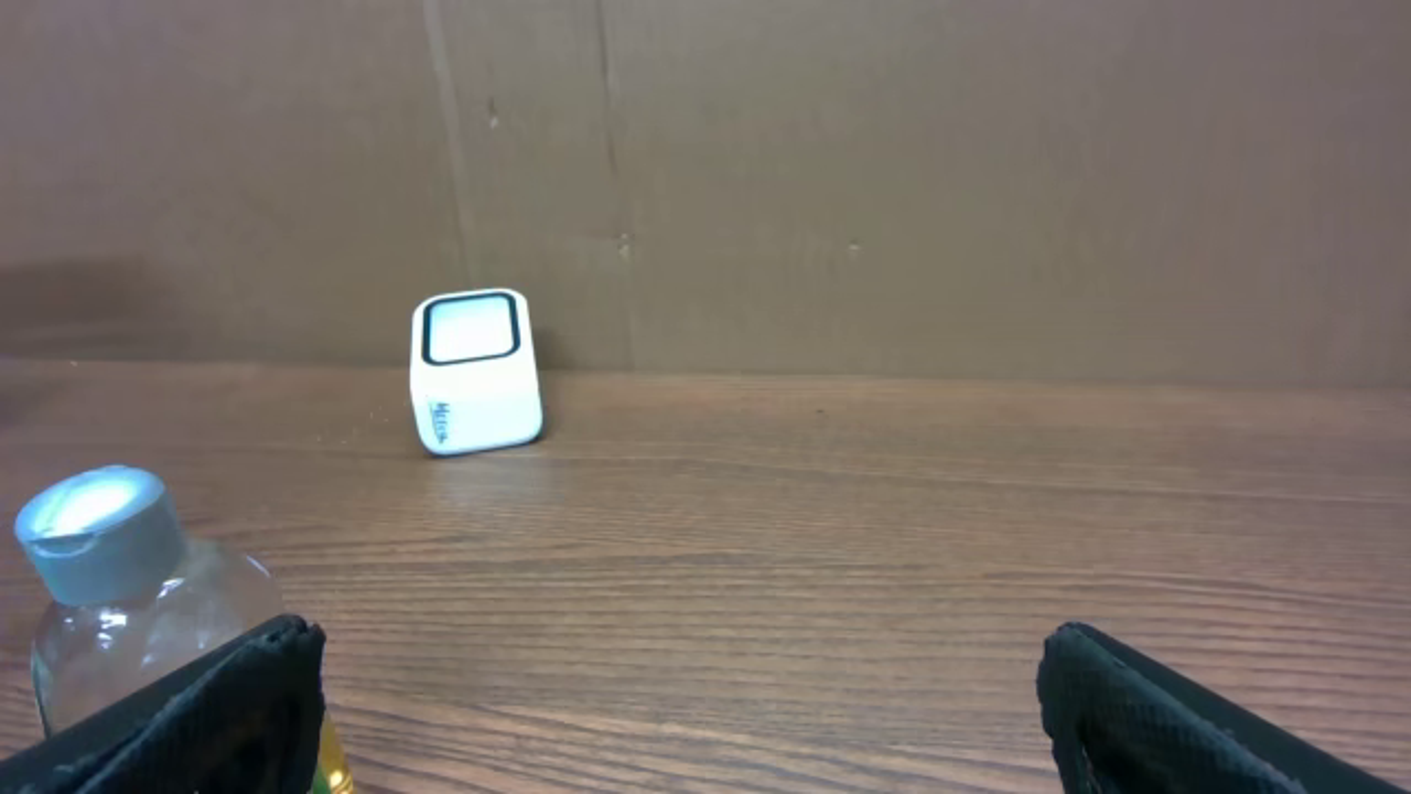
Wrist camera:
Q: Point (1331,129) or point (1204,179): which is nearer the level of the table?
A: Point (1204,179)
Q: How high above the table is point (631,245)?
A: 11 cm
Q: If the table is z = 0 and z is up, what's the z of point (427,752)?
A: 0 cm
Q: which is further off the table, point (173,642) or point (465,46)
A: Point (465,46)
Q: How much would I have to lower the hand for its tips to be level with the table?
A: 19 cm
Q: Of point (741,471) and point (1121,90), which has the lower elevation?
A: Point (741,471)
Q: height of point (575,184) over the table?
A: 17 cm
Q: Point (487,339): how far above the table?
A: 7 cm
